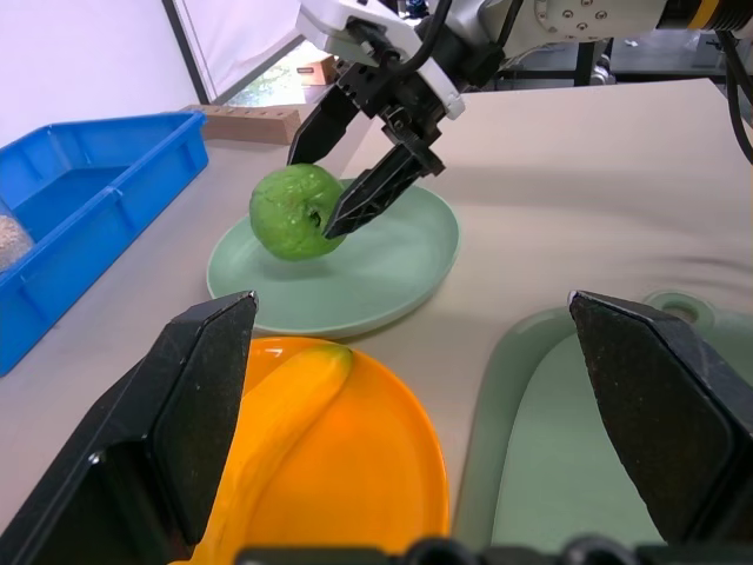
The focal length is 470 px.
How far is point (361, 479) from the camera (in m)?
0.23
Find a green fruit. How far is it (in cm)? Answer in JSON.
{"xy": [295, 213], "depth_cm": 30.7}
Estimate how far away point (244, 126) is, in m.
0.62
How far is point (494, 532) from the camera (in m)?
0.20
